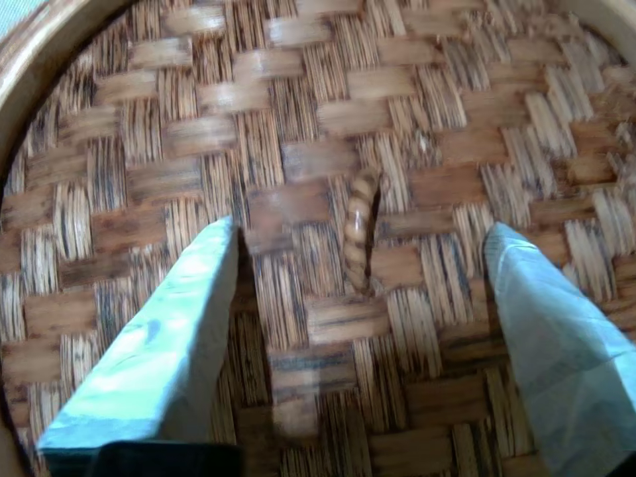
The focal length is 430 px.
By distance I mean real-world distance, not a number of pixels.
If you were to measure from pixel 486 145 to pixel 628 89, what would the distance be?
6.7 centimetres

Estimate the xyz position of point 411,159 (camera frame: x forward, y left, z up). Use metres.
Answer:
(0.137, -0.031, 0.025)

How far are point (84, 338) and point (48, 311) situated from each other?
0.014m

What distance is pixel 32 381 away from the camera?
12.2 centimetres

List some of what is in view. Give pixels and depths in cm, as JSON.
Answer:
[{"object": "lid", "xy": [299, 99], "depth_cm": 14.1}]

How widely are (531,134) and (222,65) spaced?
0.353 ft

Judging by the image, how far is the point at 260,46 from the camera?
0.147 meters

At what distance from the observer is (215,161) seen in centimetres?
13.5

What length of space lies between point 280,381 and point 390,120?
8.9 centimetres

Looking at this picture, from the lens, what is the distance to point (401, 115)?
5.56 inches

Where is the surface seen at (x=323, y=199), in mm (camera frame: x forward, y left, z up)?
(133, -2, 12)

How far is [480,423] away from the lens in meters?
0.122

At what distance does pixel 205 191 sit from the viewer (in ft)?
0.435

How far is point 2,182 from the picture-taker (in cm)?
13.7

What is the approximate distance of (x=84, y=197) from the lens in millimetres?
134
